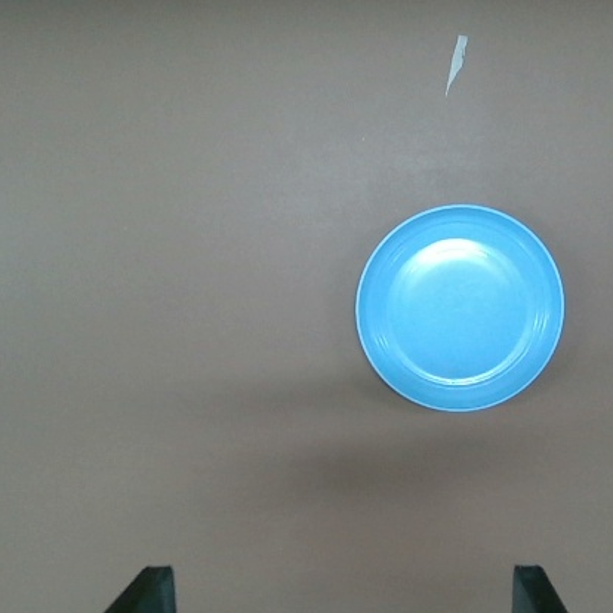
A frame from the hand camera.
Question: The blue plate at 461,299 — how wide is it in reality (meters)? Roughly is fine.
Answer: My estimate is 0.20 m.

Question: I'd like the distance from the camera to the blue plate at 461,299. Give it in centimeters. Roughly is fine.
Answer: The depth is 56 cm.

